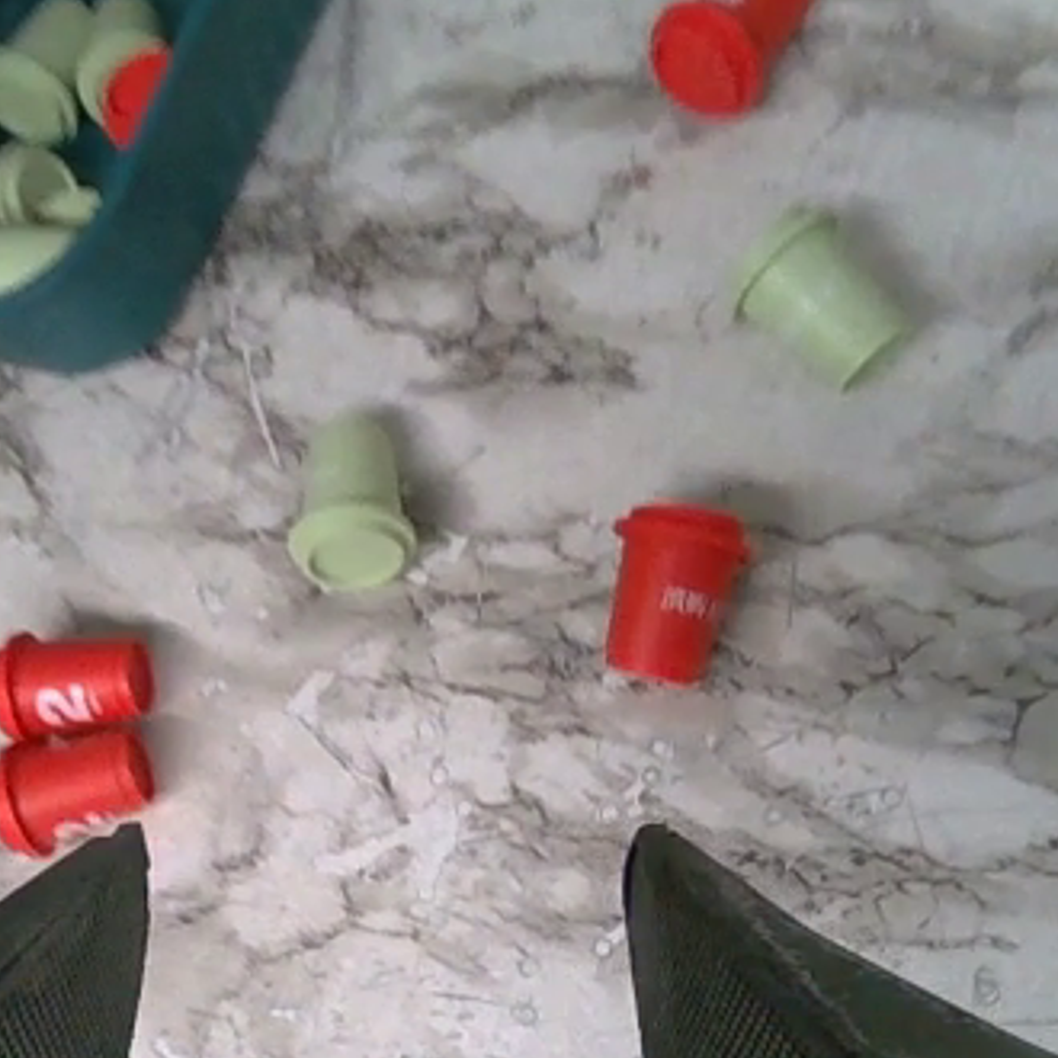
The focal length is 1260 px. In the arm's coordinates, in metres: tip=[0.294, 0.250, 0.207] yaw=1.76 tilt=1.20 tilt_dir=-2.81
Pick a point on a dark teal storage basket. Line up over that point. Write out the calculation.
Dark teal storage basket: at (238, 1)
Where the gripper would land: (643, 994)
Error right in the image ~ -0.096 m
Error up in the image ~ 0.296 m
Image right, in the arm's axes = (cos(yaw), sin(yaw)) = (cos(1.76), sin(1.76)) = (-0.188, 0.982)
Image up, in the arm's axes = (-sin(yaw), cos(yaw)) = (-0.982, -0.188)
Move = error right * image right + error up * image up = -0.096 * (-0.188, 0.982) + 0.296 * (-0.982, -0.188) = (-0.273, -0.150) m
Target = tip + move = (0.294, 0.250) + (-0.273, -0.150) = (0.021, 0.100) m
Distance to move = sqrt((-0.273)**2 + (-0.150)**2) = 0.311 m
Lined up already (within 0.02 m)? 0.311 >= 0.02, so no
